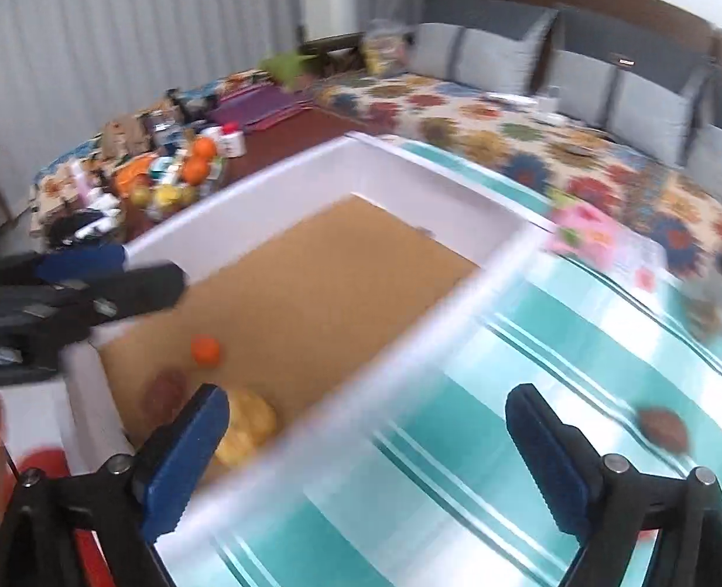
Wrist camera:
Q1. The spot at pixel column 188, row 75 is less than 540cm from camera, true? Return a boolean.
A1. True

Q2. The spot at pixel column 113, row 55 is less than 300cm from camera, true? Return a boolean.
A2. True

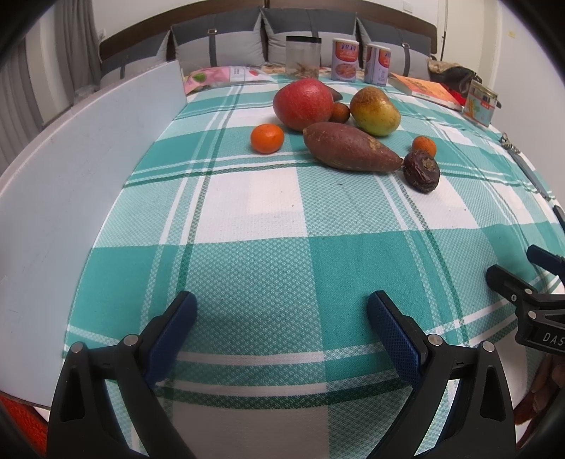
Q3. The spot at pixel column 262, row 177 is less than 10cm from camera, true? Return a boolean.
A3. False

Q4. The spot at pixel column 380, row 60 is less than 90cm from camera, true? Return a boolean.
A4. True

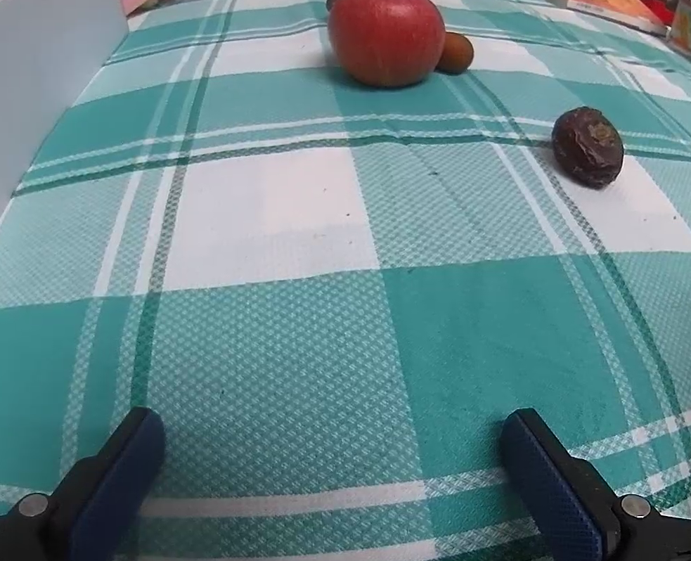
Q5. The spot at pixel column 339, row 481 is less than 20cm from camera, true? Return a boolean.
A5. True

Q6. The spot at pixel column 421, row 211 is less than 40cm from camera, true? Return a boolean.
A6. True

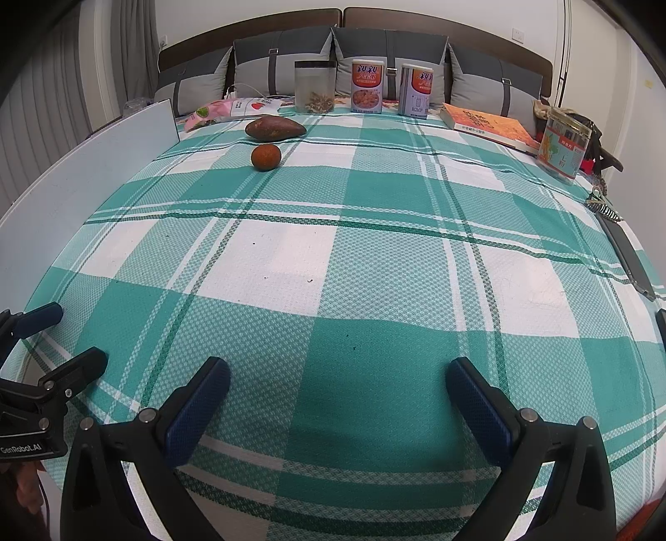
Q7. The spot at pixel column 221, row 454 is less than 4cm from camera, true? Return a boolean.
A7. False

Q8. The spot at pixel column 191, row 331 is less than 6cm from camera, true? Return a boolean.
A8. False

